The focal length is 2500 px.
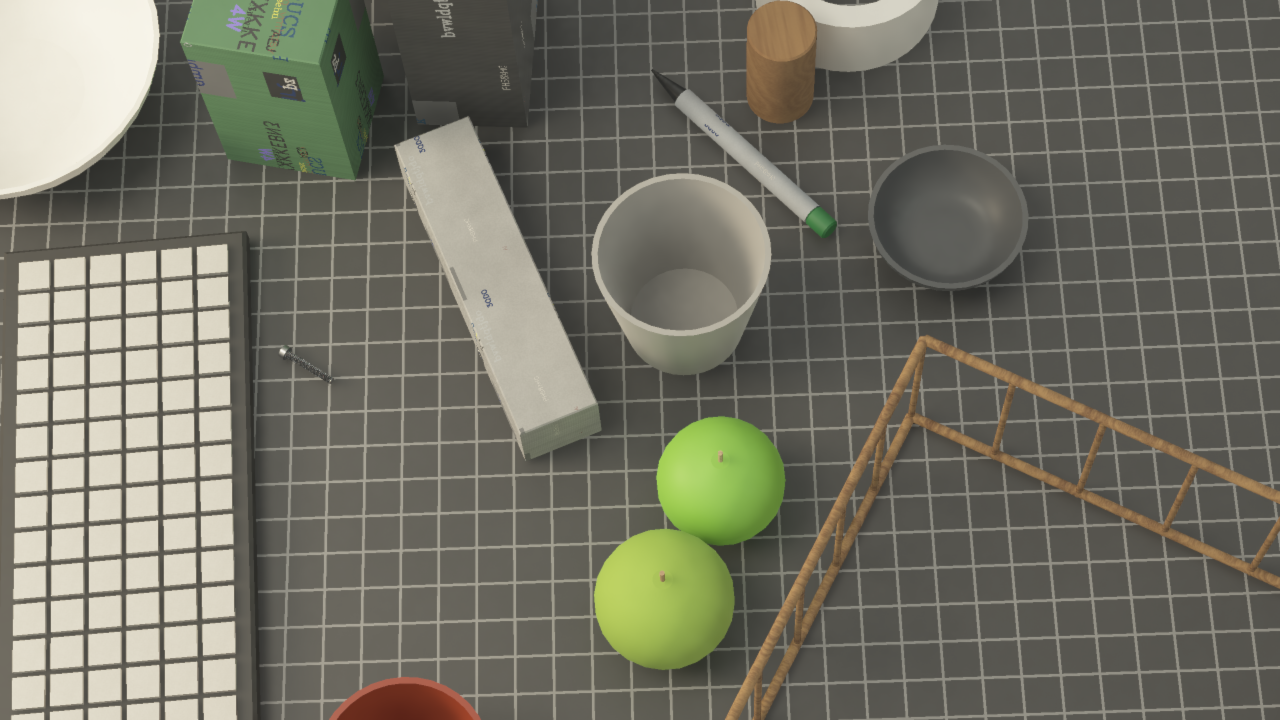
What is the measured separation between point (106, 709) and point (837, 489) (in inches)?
15.05

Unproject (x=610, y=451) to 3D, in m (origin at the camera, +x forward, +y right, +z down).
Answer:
(1.295, -0.015, 0.047)

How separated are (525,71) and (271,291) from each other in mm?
180

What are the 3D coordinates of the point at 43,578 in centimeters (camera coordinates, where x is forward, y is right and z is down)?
(126.1, -30.1, 11.0)

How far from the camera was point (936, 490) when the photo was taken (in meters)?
1.280

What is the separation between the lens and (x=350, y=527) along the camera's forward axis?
1284 millimetres

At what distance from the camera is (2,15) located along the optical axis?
1401 millimetres

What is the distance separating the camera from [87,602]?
1.259 metres

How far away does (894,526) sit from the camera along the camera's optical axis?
1.274 metres

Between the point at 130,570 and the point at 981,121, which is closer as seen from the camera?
the point at 130,570

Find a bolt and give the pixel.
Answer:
(303, 363)

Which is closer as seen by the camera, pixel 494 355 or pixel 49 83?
pixel 494 355

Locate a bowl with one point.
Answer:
(948, 217)

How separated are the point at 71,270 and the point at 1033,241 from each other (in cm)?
51.1

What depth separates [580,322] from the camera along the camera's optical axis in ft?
4.343

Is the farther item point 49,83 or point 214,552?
point 49,83

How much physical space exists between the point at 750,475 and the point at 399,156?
0.262 metres

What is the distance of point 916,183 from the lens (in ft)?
4.381

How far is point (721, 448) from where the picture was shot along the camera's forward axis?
1.230 meters
